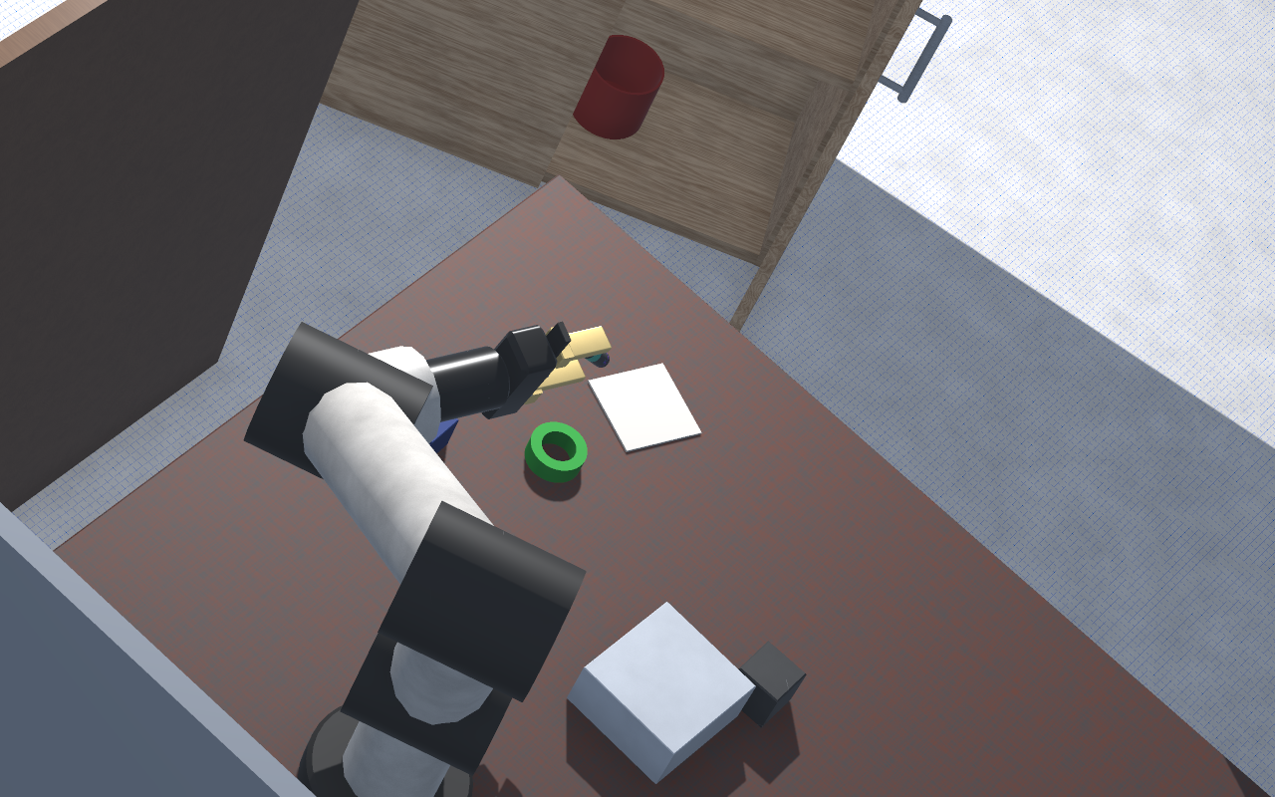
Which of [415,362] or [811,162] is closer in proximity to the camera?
[415,362]

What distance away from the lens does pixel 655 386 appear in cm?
367.4

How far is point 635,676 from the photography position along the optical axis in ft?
11.209

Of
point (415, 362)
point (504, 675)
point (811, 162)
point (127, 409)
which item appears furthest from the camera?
point (811, 162)

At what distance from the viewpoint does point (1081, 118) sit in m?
4.937

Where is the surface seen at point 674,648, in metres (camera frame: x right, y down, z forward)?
(0.032, 0.211, 3.447)

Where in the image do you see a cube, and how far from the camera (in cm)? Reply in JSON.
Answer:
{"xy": [770, 682], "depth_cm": 346.5}

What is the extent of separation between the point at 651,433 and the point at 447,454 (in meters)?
0.198

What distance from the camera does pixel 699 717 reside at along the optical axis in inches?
134.35

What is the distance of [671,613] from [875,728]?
0.213 m

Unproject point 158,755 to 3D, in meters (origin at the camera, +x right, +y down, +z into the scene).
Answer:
(-0.337, 0.252, 2.866)

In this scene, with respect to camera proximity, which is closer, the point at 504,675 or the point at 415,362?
the point at 504,675

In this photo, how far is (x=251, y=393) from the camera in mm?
4297

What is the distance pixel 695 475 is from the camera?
3.631 m

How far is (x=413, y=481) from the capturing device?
3024mm

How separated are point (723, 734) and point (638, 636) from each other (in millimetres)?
116

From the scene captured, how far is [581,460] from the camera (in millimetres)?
3575

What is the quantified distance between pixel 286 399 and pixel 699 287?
4.764 feet
